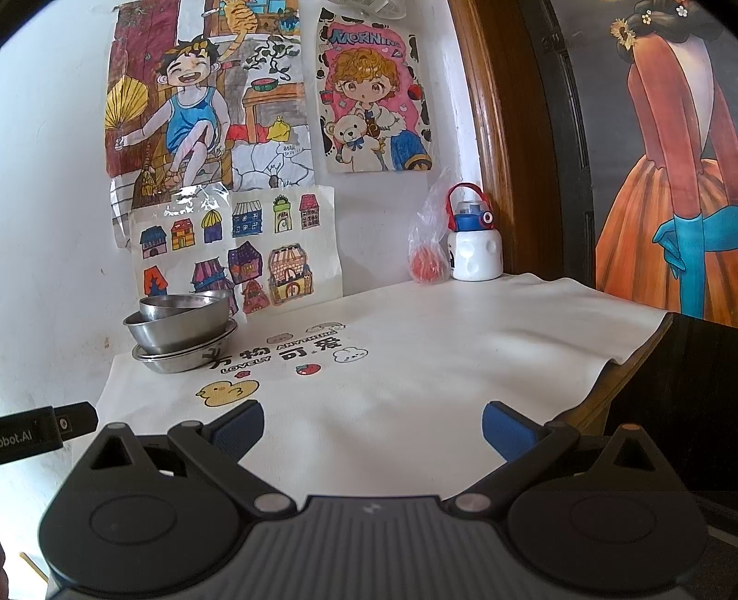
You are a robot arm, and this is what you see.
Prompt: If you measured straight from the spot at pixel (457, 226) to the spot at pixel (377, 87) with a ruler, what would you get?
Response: around 34.6 cm

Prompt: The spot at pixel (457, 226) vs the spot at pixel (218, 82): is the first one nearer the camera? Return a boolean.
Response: false

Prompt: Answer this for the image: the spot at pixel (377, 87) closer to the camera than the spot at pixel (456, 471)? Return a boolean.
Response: false

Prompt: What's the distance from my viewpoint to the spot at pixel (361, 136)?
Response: around 61.1 cm

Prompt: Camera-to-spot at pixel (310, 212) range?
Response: around 59.9 cm

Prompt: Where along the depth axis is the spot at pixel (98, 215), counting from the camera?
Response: around 40.8 cm

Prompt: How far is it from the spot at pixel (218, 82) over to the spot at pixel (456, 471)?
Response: around 66.0 cm

